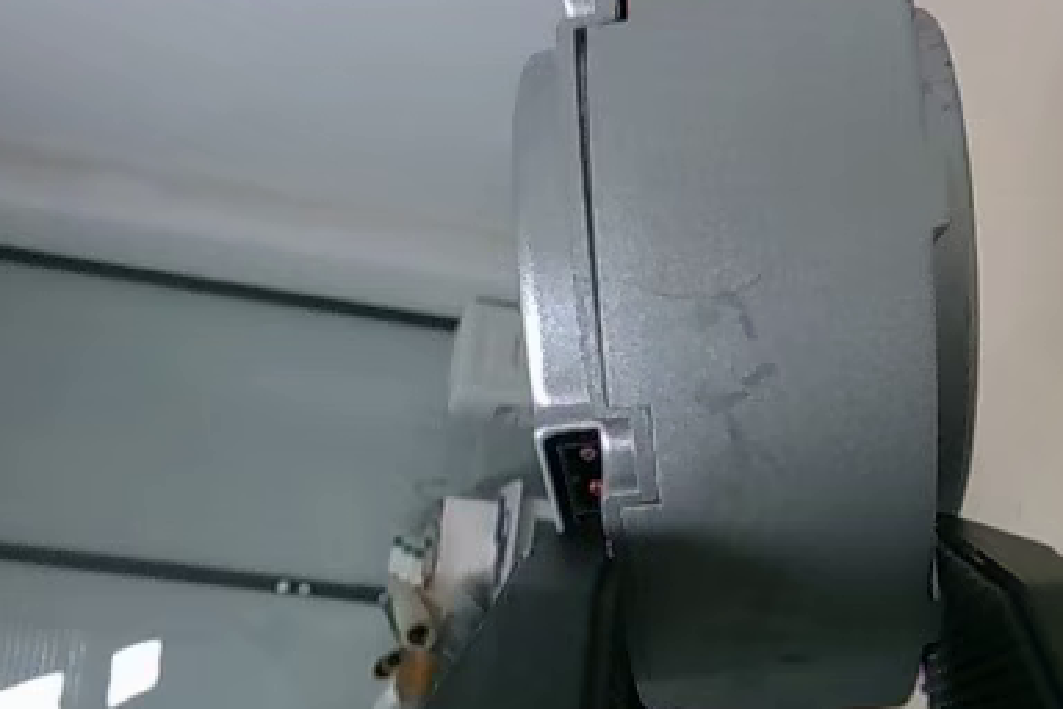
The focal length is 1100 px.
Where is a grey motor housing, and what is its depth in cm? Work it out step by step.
Pixel: (743, 192)
Endpoints: (520, 283), (973, 256)
Size in the image = √((973 - 520)² + (283 - 256)²) = 454 px
True size ≈ 3.6 cm
Depth = focal length · true size / size in the image = 1100 · 3.6 / 454 = 8.7 cm
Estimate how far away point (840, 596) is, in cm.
8.7
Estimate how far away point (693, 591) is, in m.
0.09
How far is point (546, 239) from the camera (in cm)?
8.5
